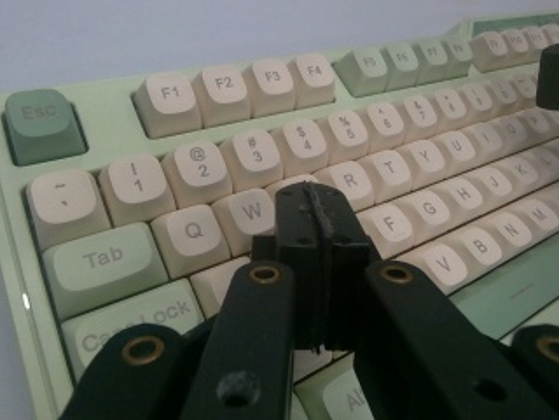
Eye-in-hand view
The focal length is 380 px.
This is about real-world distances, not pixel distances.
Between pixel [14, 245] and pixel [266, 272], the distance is 0.07 m.
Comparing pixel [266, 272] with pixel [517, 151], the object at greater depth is pixel [517, 151].
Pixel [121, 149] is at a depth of 0.11 m.
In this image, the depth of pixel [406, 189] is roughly 0.14 m.
